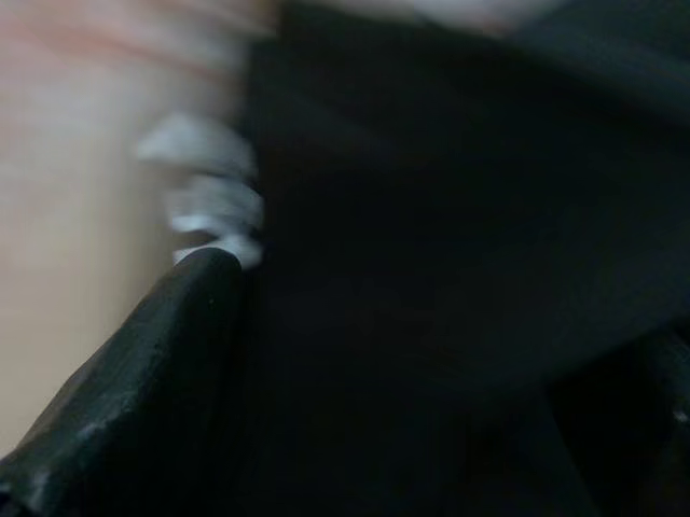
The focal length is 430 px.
(1) Tell me the distance between the camera and the point at (147, 321). Give it in centimeters.
Solution: ~6.6 cm
(2) Tell me the distance between the camera and the point at (189, 309). Give it in centimeters.
Solution: ~7.2 cm
(3) Tell me the distance between the camera and the point at (159, 368). Give it in centimeters.
Solution: ~6.1 cm
(4) Tell me the distance between the camera and the point at (151, 325). Give it in centimeters.
Solution: ~6.5 cm
(5) Please estimate how far the point at (147, 321) lies from the point at (189, 309). Give it in centimeters.
Solution: ~0.7 cm
(6) Any idea how far the point at (151, 325) is from the point at (159, 368) in centimeters?
Solution: ~0.7 cm
